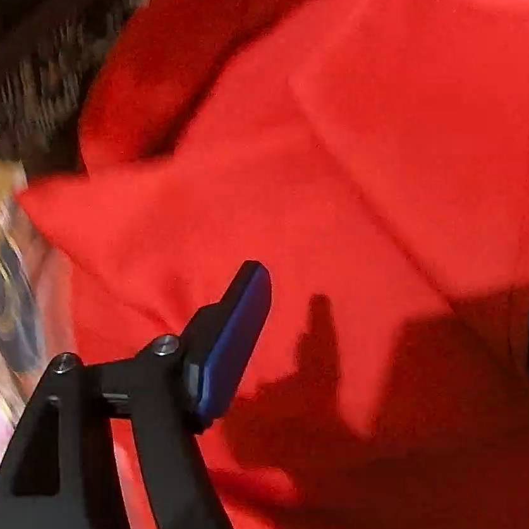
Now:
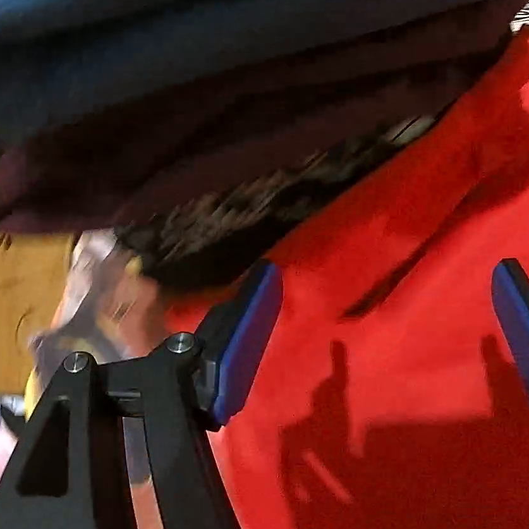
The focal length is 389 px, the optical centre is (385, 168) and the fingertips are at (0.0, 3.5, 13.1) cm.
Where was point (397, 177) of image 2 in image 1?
[146, 34]
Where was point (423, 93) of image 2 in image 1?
out of view
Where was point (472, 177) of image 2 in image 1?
[238, 18]
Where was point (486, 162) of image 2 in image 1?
[251, 5]
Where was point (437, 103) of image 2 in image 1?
out of view
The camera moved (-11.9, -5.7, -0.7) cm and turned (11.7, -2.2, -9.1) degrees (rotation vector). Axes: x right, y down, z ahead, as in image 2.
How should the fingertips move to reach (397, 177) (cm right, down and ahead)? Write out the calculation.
Match in image 1: (146, 34)
Lens distortion: too large to triangulate
Estimated depth ≈ 18.9 cm
Right of the camera = (x - centre x) * depth / focal length = (397 - 385) * 18.9 / 389 = 0.6 cm
Down from the camera = (y - centre y) * depth / focal length = (177 - 168) * 18.9 / 389 = 0.4 cm
Offset = (right, down, depth) - fingertips = (0.6, 0.4, 18.9) - (0.0, 3.5, 13.1) = (0.6, -3.1, 5.8) cm
Between the fingers? no
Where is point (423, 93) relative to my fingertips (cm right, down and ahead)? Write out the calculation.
Match in image 1: out of view, so can't triangulate
Estimated depth ≈ 17.4 cm
Right of the camera = (x - centre x) * depth / focal length = (423 - 385) * 17.4 / 389 = 1.7 cm
Down from the camera = (y - centre y) * depth / focal length = (93 - 168) * 17.4 / 389 = -3.4 cm
Offset = (right, down, depth) - fingertips = (1.7, -3.4, 17.4) - (0.0, 3.5, 13.1) = (1.7, -6.9, 4.3) cm
Between the fingers? no
